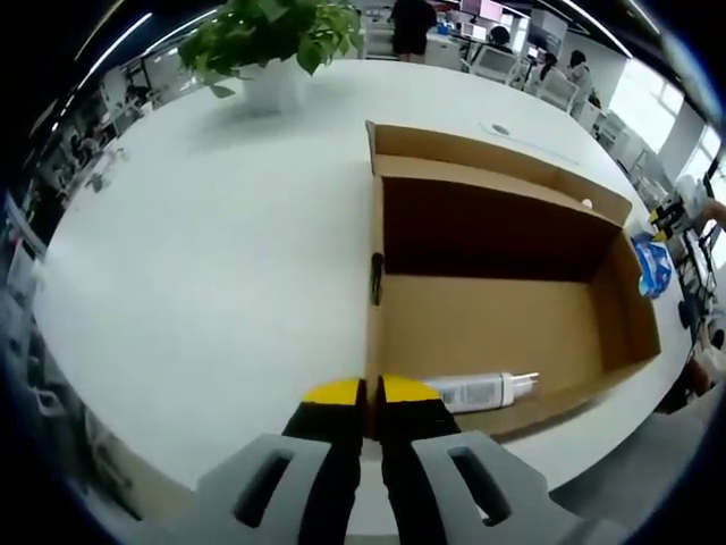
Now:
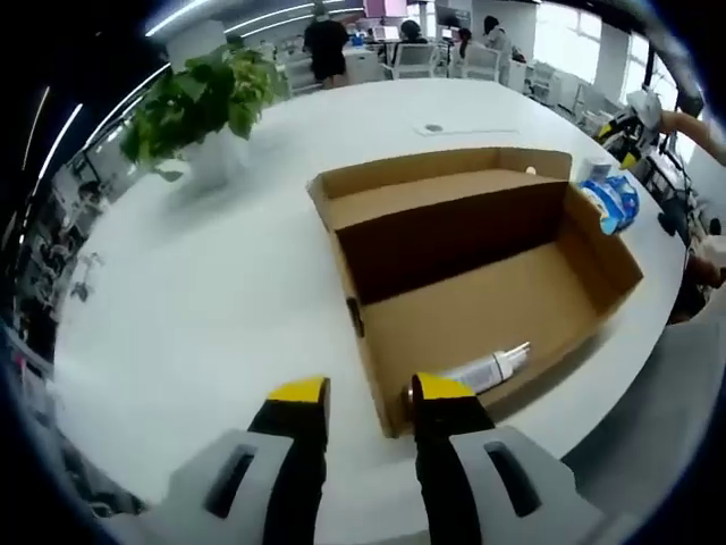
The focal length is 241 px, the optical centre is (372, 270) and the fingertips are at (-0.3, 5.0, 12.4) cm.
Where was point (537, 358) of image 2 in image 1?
[541, 394]
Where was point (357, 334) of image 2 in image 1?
[371, 299]
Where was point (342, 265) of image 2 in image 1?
[378, 213]
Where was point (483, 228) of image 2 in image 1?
[530, 239]
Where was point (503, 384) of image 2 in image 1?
[501, 410]
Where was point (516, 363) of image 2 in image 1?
[519, 392]
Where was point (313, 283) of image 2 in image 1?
[340, 235]
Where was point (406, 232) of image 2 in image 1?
[457, 209]
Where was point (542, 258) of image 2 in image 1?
[571, 295]
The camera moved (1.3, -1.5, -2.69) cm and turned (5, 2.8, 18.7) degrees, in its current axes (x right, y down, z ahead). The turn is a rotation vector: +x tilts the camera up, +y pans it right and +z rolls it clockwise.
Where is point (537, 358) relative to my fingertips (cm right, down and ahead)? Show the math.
Match in image 1: (541, 394)
Lens distortion: too large to triangulate
Estimated depth ≈ 18.8 cm
Right of the camera ≈ 16.6 cm
Down from the camera ≈ 8.8 cm
Offset = (right, down, depth) − fingertips = (16.6, 8.8, 18.8) − (-0.3, 5.0, 12.4) = (16.9, 3.8, 6.4) cm
Between the fingers? no
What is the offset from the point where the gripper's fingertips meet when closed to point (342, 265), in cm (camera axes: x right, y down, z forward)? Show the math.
Match in image 1: (378, 213)
Lens distortion: small
Without the rotation = (378, 213) rotated by (-5, -2.8, -18.7) degrees = (351, 237)
Disparity in y = 237 − 265 = -28 px
Pixels from centre = 237 − 270 = -33 px
Depth = (focal length × move down − pixels from centre × move ahead) / disparity = (241 × (-1.5) − (-33) × (-2.69)) / (-28) = (-361.5 − 88.77) / (-28) = -450.27 / (-28) = 16.1 cm
Right of the camera = (x − centre x) × depth / focal length = (342 − 372) × 16.1 / 241 = -2.0 cm
Down from the camera = (y − centre y) × depth / focal length = (265 − 270) × 16.1 / 241 = -0.3 cm
Offset = (right, down, depth) − fingertips = (-2.0, -0.3, 16.1) − (-0.3, 5.0, 12.4) = (-1.7, -5.3, 3.7) cm
Between the fingers? no
